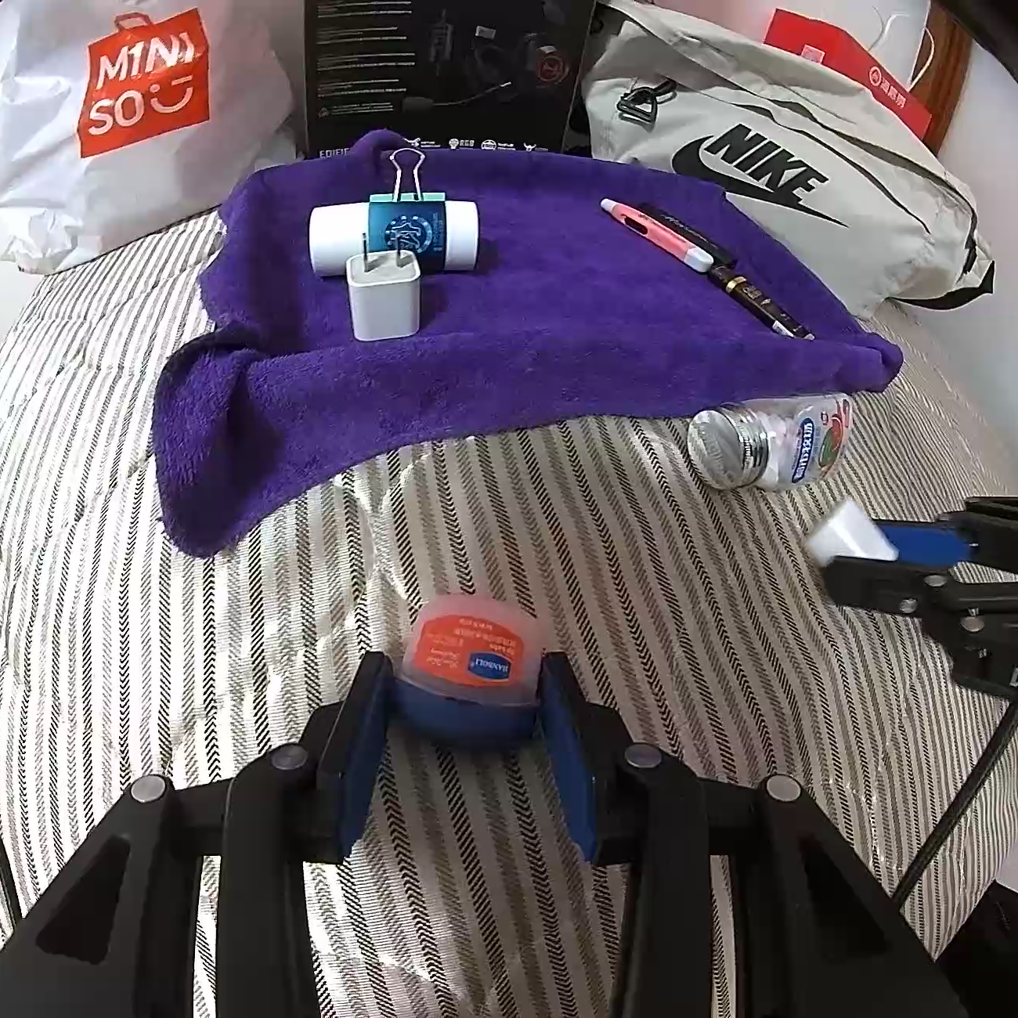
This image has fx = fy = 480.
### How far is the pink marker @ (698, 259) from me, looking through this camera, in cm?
23.0 cm

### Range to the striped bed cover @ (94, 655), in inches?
4.7 in

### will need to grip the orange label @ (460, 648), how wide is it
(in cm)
1.6 cm

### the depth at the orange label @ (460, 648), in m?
0.112 m

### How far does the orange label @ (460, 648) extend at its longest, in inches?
1.0 in

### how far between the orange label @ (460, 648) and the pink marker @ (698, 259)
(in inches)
10.7 in

